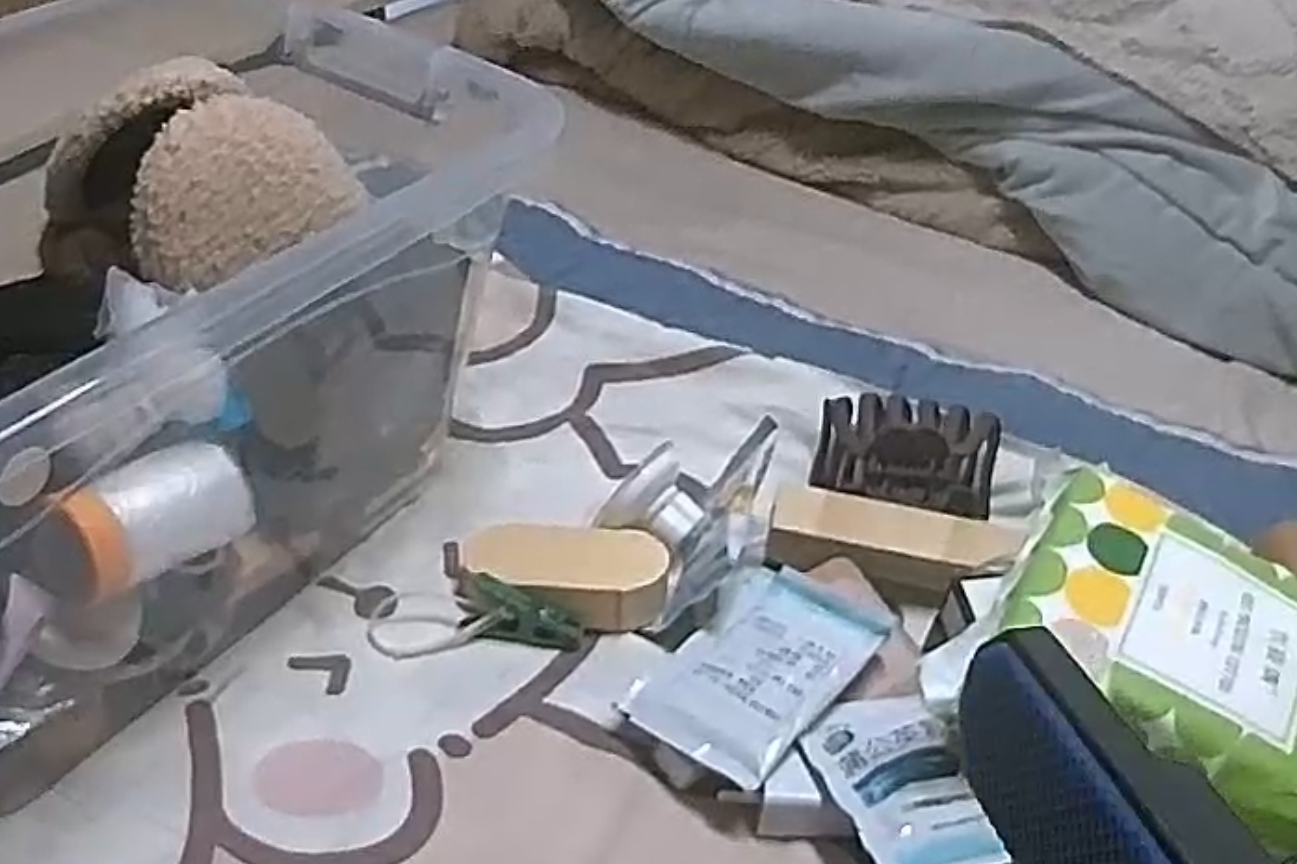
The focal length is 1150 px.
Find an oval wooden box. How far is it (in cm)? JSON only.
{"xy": [563, 571], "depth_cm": 48.8}
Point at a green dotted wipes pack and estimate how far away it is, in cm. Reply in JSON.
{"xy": [1193, 647], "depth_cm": 32.2}
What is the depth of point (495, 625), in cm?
48.6
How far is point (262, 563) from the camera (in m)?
0.467
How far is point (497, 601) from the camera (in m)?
0.480
